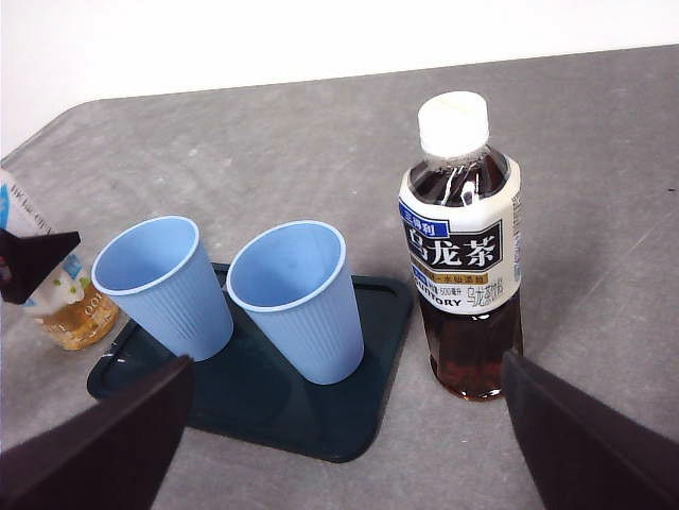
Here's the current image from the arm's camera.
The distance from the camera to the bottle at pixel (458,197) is 22.0 centimetres.
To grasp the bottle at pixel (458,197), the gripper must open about 5.5 centimetres.
